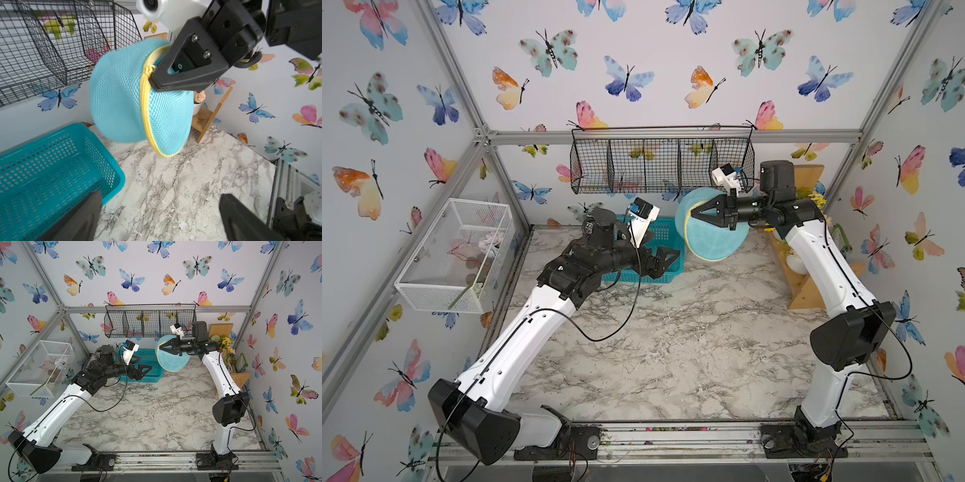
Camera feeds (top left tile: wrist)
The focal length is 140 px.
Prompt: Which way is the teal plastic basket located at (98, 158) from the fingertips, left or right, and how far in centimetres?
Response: left by 18.9

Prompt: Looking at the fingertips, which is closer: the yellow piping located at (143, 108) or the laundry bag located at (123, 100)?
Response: yellow piping

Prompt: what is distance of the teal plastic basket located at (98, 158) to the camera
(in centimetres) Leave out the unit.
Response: 42.2

